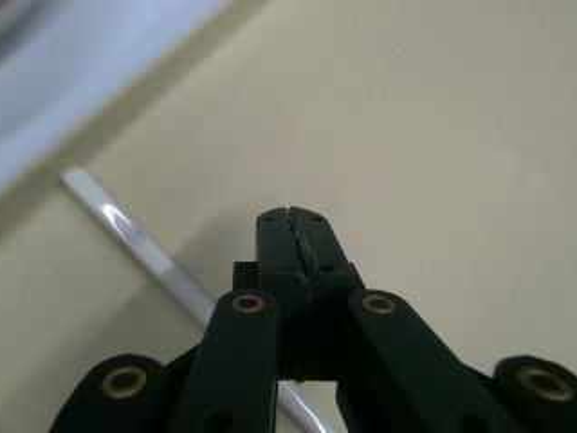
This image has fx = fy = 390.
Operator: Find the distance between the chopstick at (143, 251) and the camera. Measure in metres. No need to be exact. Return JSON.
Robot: {"value_m": 0.12}
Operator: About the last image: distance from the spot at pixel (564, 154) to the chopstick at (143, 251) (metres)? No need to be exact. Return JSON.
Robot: {"value_m": 0.18}
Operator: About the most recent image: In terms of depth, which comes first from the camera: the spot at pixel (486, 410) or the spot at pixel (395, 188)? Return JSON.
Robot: {"value": "spot at pixel (486, 410)"}
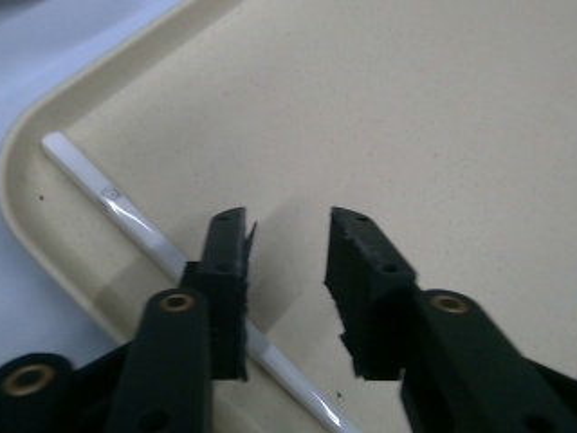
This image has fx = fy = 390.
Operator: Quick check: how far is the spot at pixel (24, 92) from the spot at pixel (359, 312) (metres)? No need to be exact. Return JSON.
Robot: {"value_m": 0.14}
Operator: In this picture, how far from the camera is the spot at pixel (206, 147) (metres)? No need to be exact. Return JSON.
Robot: {"value_m": 0.14}
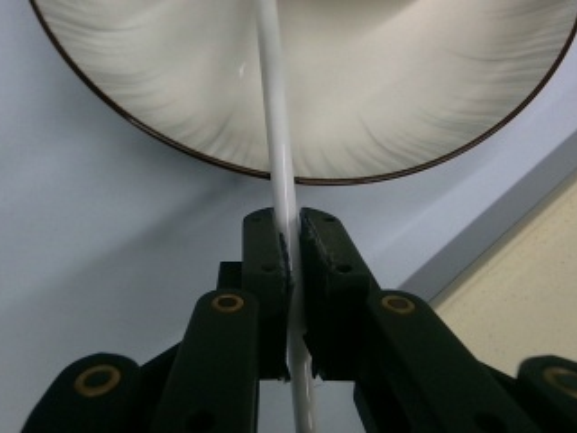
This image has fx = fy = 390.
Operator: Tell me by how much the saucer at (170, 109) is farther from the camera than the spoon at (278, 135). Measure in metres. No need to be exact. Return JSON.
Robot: {"value_m": 0.02}
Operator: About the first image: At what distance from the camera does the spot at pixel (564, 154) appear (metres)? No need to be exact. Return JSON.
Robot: {"value_m": 0.18}
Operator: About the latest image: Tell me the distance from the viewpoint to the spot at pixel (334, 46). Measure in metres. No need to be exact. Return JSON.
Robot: {"value_m": 0.14}
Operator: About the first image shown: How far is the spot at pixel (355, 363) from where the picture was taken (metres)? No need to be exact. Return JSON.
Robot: {"value_m": 0.07}
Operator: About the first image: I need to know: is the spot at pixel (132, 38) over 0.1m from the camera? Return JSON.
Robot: {"value": true}
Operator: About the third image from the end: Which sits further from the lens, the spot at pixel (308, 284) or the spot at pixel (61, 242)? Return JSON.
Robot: {"value": "spot at pixel (61, 242)"}
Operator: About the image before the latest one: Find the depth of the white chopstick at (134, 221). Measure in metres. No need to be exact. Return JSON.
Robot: {"value_m": 0.13}
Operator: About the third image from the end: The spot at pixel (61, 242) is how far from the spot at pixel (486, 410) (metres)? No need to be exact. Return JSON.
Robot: {"value_m": 0.12}
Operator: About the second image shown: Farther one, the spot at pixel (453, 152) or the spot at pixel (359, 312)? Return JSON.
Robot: {"value": "spot at pixel (453, 152)"}
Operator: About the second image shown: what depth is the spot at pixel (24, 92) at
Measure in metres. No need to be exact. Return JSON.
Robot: {"value_m": 0.14}
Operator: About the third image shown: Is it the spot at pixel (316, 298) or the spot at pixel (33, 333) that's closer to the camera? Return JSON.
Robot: {"value": "spot at pixel (316, 298)"}
